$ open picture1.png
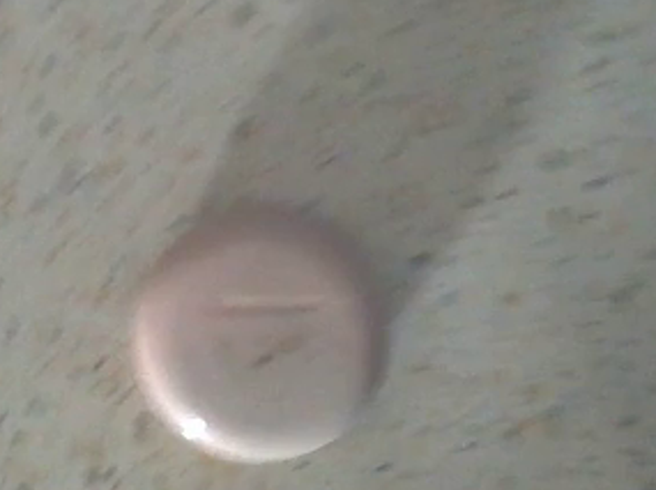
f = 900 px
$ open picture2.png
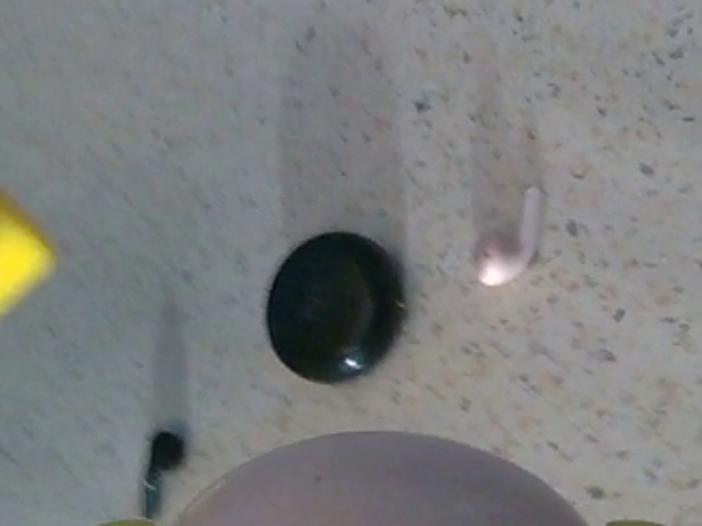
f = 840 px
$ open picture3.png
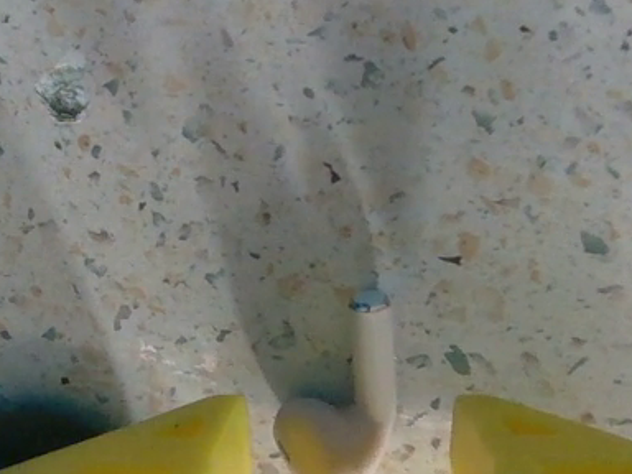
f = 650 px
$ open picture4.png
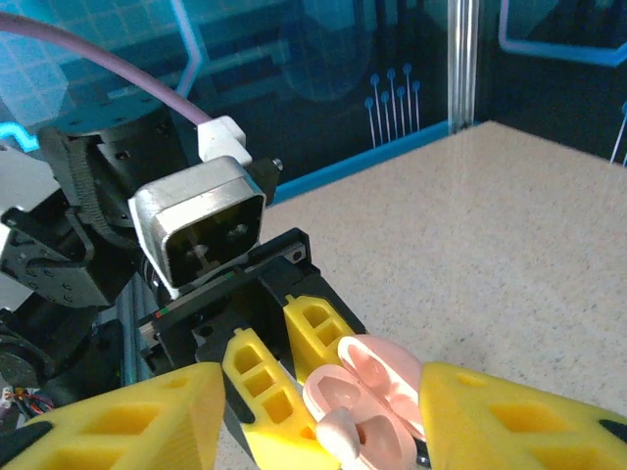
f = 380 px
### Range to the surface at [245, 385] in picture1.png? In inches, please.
7

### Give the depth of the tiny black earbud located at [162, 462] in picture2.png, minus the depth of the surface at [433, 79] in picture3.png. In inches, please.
9

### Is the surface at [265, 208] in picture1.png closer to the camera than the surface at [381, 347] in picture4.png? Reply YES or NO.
NO

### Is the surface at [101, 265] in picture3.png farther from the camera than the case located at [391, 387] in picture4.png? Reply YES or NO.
NO

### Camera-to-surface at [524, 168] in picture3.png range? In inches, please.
4

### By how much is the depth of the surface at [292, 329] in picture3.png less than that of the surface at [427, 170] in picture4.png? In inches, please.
23

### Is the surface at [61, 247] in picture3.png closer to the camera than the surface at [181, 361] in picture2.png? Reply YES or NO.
YES

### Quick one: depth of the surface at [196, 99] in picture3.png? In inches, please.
4

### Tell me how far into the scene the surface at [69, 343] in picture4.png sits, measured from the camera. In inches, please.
14

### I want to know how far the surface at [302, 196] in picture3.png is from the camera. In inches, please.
4

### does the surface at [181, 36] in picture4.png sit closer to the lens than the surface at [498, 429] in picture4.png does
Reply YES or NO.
NO

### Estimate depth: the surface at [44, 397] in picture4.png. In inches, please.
15

